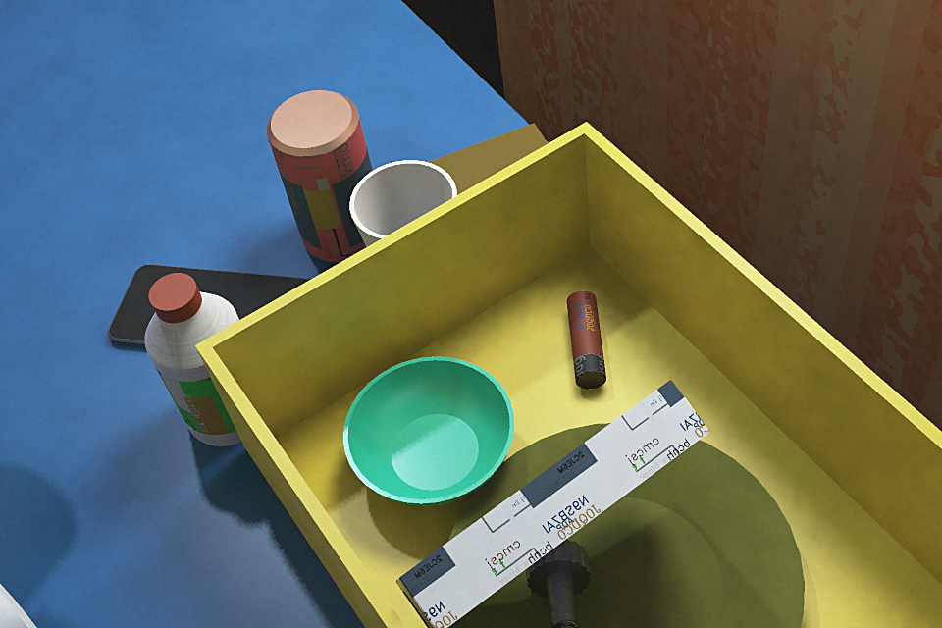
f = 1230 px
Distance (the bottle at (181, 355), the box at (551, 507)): 10.7 inches
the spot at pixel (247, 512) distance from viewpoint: 32.2 inches
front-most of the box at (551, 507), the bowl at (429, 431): the box
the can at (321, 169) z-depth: 33.8 inches
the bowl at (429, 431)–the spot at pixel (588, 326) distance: 5.2 inches
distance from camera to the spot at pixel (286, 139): 33.7 inches
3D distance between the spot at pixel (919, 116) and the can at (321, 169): 20.7 inches
